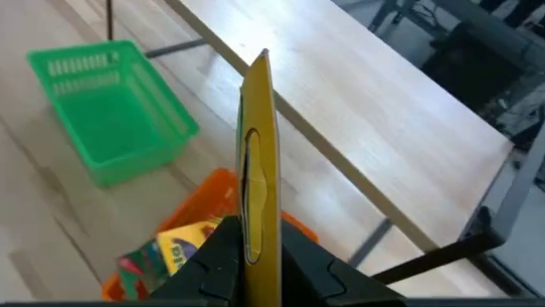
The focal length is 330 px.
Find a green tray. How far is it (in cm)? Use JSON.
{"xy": [131, 125], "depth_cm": 37.1}
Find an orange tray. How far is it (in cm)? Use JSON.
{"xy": [211, 202], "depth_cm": 30.5}
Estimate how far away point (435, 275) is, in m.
0.386
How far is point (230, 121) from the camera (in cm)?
43.0
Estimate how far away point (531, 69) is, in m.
1.841
